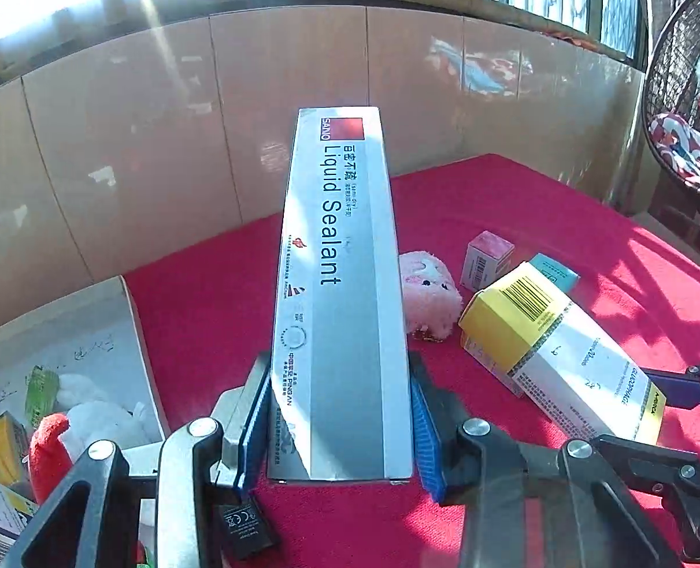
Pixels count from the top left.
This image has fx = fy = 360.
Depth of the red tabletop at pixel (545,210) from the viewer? 42.3 cm.
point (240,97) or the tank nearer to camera The camera can't see the tank from here.
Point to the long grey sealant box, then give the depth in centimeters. (339,303), 11.3 cm
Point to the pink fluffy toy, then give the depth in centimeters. (429,294), 26.1 cm
